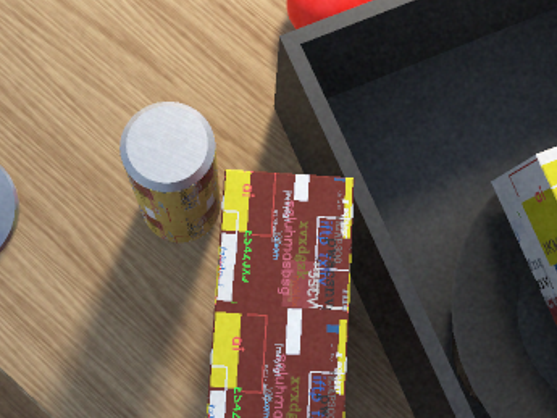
Depth reading at the can seen at x=173, y=170 in centimeters? Return JSON. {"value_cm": 57.1}
Depth to the surface at x=393, y=137, please. Give it in centimeters. Return JSON. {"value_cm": 71.8}
Compare the surface at x=449, y=47 with the surface at x=546, y=157: which one is closer to the camera? Return JSON. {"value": "surface at x=546, y=157"}
What's the camera depth reading for the surface at x=381, y=349 in centimeters? Return JSON. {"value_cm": 68.4}
Guess how far the surface at x=102, y=81 is from the lens. Give it in centimeters. Return JSON. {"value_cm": 72.5}
Please compute the straight-line distance between the surface at x=102, y=81 and the can seen at x=173, y=170. Give it in centimeters. Return JSON. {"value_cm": 18.1}
